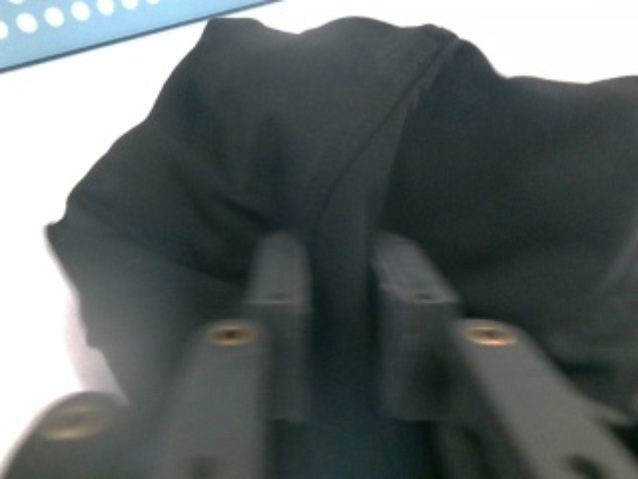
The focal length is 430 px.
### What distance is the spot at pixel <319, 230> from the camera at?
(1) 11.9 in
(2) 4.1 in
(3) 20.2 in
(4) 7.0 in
(2)

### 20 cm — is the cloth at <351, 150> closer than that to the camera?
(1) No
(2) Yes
(2)

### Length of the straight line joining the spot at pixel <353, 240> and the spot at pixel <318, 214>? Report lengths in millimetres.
13 mm

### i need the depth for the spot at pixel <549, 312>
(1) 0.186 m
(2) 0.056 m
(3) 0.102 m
(3)

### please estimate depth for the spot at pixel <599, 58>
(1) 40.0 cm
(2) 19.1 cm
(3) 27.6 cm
(3)

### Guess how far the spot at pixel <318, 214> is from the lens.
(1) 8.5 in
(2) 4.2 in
(2)

